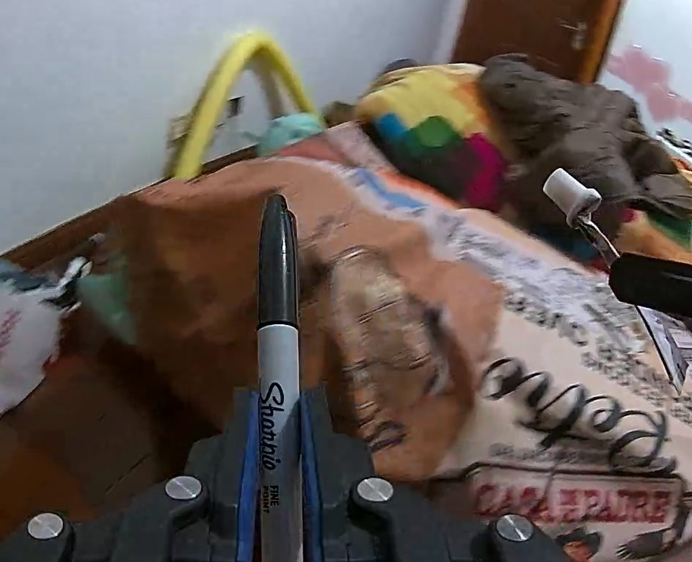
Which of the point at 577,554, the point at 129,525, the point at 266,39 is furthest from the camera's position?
the point at 266,39

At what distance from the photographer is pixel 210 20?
1.091 m

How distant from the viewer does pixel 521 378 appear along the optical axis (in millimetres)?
439

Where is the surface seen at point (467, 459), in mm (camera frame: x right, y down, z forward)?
(121, 169, 401)

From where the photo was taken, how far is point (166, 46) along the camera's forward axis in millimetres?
1012

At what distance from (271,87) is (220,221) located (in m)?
1.219

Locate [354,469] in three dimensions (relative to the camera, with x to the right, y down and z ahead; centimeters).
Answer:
(0.3, 3.9, 8.8)

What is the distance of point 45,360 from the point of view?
2.446 feet

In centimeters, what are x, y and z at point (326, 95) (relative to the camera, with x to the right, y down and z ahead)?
(-6.6, -81.8, 187.1)

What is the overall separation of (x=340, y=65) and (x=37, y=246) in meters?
1.462

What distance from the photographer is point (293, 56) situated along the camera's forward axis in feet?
4.971

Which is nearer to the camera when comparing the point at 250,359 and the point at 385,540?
the point at 385,540

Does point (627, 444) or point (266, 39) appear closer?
point (627, 444)

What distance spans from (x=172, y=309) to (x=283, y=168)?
0.220m

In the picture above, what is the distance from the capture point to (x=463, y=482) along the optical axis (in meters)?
0.398

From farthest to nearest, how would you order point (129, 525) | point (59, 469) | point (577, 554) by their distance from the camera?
point (59, 469), point (577, 554), point (129, 525)

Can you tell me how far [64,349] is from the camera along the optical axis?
0.824 meters

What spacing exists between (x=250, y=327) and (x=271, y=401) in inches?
14.05

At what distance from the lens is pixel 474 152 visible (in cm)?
86.7

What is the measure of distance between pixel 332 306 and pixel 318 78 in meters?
1.586

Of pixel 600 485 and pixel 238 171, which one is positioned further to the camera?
pixel 238 171

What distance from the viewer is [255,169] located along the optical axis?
533 millimetres

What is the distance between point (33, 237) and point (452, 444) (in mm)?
1068
